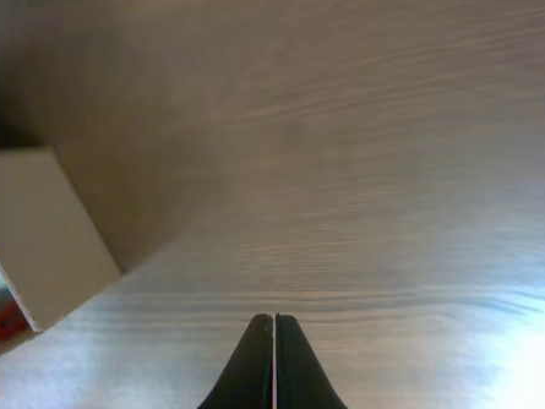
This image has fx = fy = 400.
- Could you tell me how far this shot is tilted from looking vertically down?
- 19 degrees
